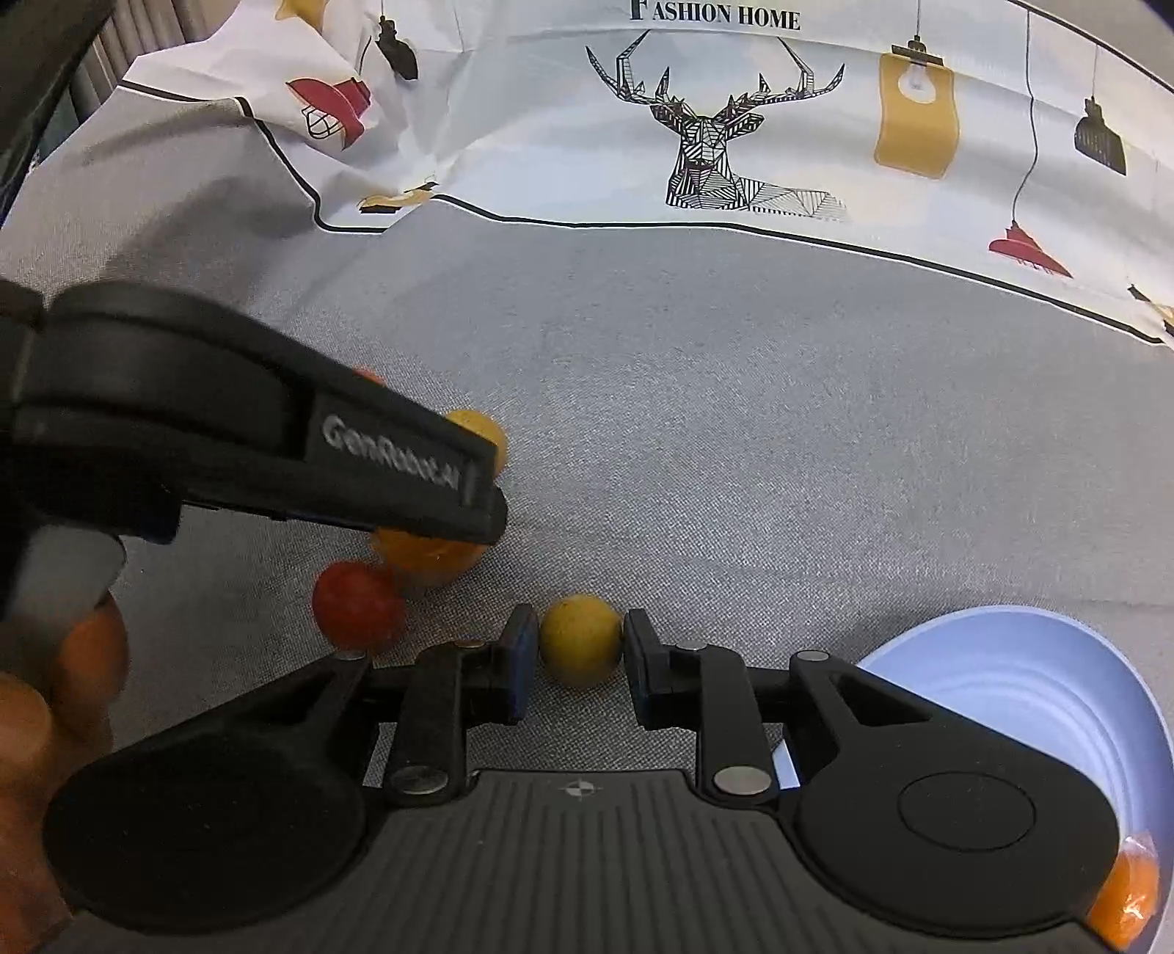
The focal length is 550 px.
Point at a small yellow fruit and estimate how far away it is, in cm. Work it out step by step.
Pixel: (580, 627)
Opposite edges: (580, 594), (580, 687)
Span in the image = 687 − 594 = 93 px
Physical span ≈ 2.4 cm
Depth = focal length × physical span ÷ span in the image = 550 × 2.4 ÷ 93 = 14.2 cm
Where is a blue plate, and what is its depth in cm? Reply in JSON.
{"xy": [1029, 674], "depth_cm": 13.8}
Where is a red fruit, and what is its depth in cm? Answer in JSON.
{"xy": [356, 604], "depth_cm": 16.8}
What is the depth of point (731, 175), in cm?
33.5
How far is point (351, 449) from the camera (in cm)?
7.5
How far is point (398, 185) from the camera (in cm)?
38.1
